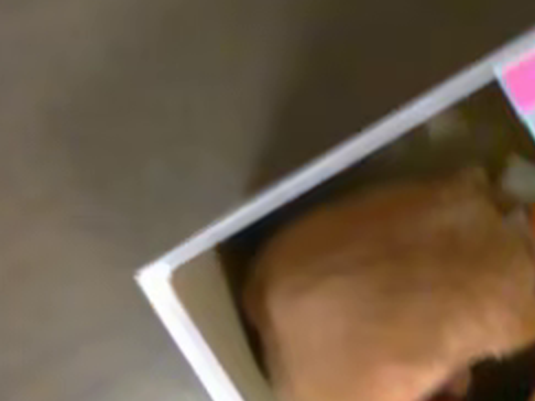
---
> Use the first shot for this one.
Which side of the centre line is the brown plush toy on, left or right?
right
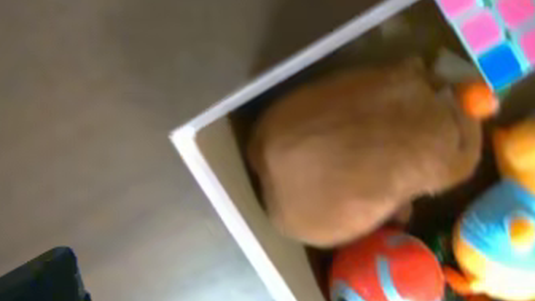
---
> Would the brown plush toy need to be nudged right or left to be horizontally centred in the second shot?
left
